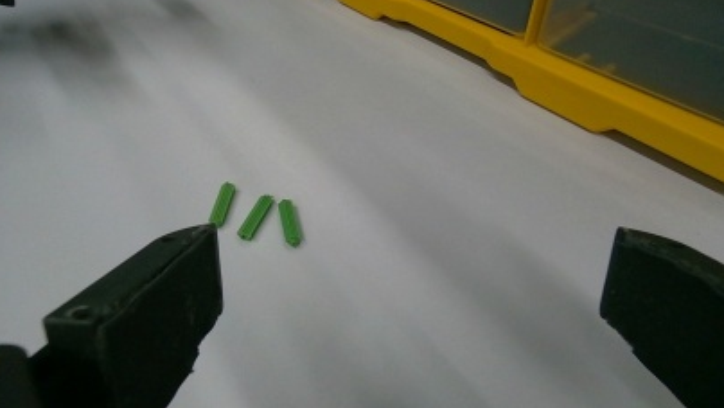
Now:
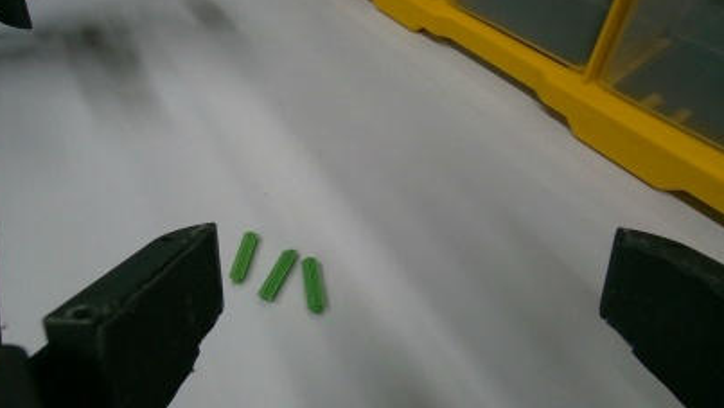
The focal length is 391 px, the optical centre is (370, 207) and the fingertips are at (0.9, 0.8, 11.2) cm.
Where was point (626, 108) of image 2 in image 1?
[563, 64]
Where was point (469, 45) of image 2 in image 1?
[425, 26]
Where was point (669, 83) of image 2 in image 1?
[597, 45]
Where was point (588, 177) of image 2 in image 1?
[535, 126]
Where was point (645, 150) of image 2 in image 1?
[582, 98]
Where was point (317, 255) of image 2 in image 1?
[293, 198]
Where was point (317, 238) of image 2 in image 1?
[291, 184]
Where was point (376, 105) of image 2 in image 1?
[342, 78]
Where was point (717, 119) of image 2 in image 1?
[638, 66]
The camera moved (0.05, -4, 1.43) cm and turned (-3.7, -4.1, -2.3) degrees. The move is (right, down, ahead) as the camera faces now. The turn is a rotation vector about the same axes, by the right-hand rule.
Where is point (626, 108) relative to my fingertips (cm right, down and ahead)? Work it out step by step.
Same point in image 1: (563, 64)
Lens distortion: small
Corrected for the turn = (563, 64) rotated by (3.7, 4.1, 2.3) degrees = (611, 37)
Shift in y = 37 - 108 = -71 px
Pixels from centre = 37 - 207 = -170 px
Depth = (focal length * move down - pixels from centre * move ahead) / shift = (391 * (-4) - (-170) * 1.43) / (-71) = (-1564 - (-243.1)) / (-71) = -1320.9 / (-71) = 18.6 cm
Right of the camera: about 12.3 cm
Down from the camera: about -4.8 cm
Offset = (right, down, depth) - fingertips = (12.3, -4.8, 18.6) - (0.9, 0.8, 11.2) = (11.4, -5.6, 7.4) cm
Would the fingertips close on that exact spot? no
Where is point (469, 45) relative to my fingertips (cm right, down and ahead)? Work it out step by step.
Same point in image 1: (425, 26)
Lens distortion: small
Corrected for the turn = (425, 26) rotated by (3.7, 4.1, 2.3) degrees = (464, -5)
Shift in y = -5 - 45 = -50 px
Pixels from centre = -5 - 207 = -212 px
Depth = (focal length * move down - pixels from centre * move ahead) / shift = (391 * (-4) - (-212) * 1.43) / (-50) = (-1564 - (-303.16)) / (-50) = -1260.84 / (-50) = 25.2 cm
Right of the camera = (x - centre x) * depth / focal length = (469 - 370) * 25.2 / 391 = 6.4 cm
Down from the camera = (y - centre y) * depth / focal length = (45 - 207) * 25.2 / 391 = -10.4 cm
Offset = (right, down, depth) - fingertips = (6.4, -10.4, 25.2) - (0.9, 0.8, 11.2) = (5.5, -11.2, 14.0) cm
Would the fingertips close on that exact spot? no
